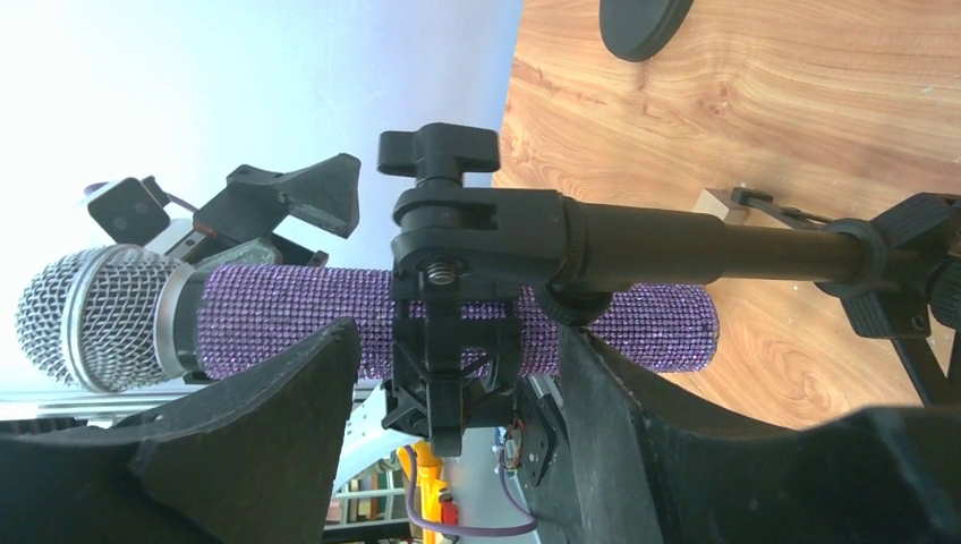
- lateral gap to the purple microphone at pixel (128, 317): left: 10 centimeters
